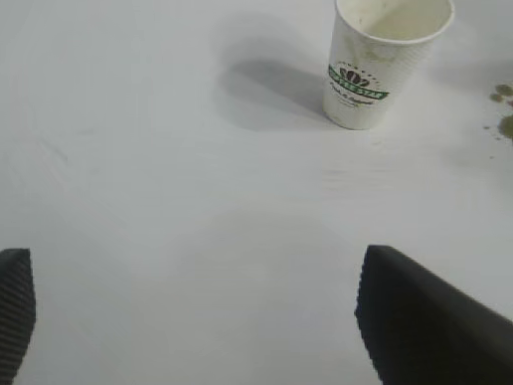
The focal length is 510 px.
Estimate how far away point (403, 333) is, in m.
0.102
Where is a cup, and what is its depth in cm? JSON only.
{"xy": [379, 50], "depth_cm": 37.1}
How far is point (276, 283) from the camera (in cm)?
37.6
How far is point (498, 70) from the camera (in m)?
0.503
